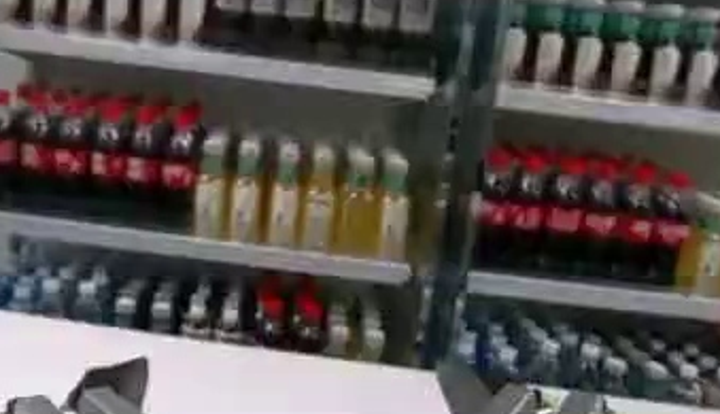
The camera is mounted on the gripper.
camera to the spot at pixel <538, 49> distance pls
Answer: 1.414 metres
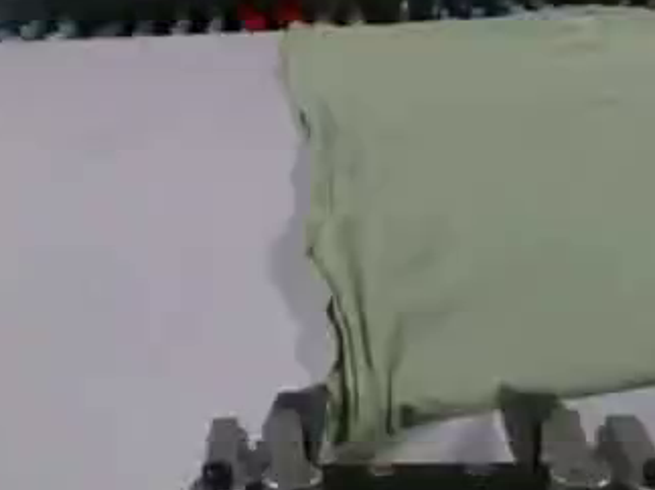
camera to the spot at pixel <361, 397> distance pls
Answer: 0.239 metres
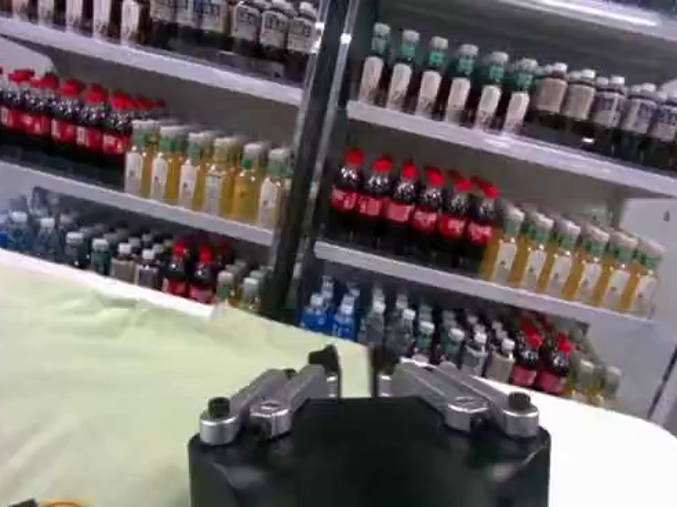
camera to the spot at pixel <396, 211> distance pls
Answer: 1.161 metres
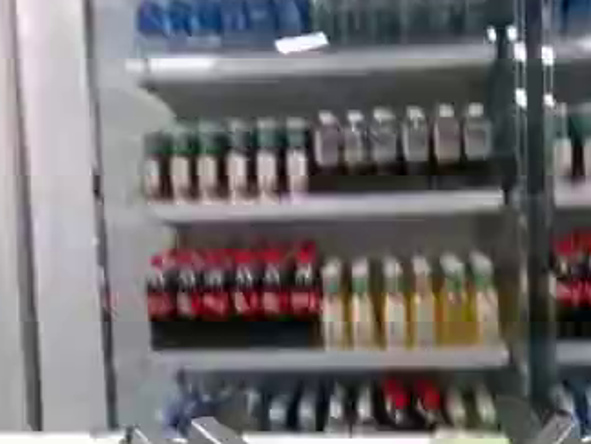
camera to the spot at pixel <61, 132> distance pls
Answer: 2.135 metres
